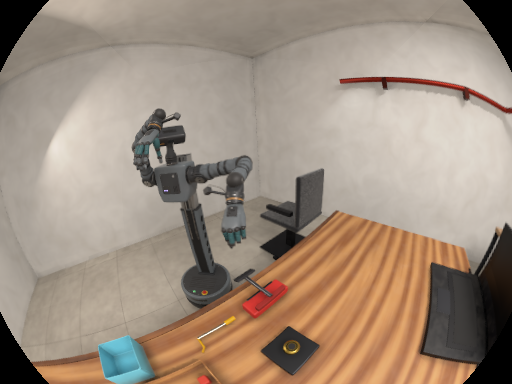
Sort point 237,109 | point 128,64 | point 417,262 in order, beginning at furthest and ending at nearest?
point 237,109 → point 128,64 → point 417,262

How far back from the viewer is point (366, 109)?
169.3cm

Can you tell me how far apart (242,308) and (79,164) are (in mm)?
2503

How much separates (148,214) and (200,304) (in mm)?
1666

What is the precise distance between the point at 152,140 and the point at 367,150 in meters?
2.308

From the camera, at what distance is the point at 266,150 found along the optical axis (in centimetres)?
323.6

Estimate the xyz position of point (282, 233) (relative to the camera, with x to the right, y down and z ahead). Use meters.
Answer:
(0.348, 0.544, 2.170)

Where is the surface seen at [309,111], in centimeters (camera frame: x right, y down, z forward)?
(82.2, -123.7, 232.8)

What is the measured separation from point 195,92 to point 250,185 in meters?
2.062

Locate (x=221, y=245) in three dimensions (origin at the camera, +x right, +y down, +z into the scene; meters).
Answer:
(-0.445, 0.690, 2.093)

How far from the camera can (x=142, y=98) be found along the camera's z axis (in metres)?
1.740

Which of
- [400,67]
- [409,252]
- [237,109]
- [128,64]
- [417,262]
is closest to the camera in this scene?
[417,262]

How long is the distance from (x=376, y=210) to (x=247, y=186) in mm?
2389

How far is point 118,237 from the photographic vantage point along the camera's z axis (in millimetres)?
1870

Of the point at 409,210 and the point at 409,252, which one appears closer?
the point at 409,252

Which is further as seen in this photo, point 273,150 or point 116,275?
point 273,150

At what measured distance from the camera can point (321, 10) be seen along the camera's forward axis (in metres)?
1.107

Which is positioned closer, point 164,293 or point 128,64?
point 164,293

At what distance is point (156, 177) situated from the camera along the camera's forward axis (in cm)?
89.1

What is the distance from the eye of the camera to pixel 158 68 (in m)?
1.735

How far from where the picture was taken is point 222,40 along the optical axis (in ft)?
6.318

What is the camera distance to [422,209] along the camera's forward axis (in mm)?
1419

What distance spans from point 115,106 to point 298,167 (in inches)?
117.14
